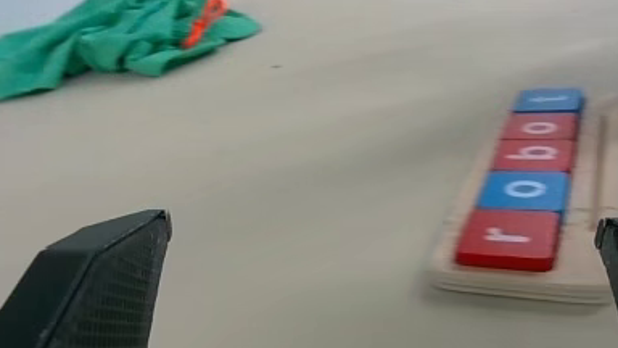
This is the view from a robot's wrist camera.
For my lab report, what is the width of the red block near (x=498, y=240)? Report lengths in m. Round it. 0.03 m
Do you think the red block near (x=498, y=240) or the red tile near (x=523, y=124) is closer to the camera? the red block
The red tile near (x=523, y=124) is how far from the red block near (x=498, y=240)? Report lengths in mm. 99 mm
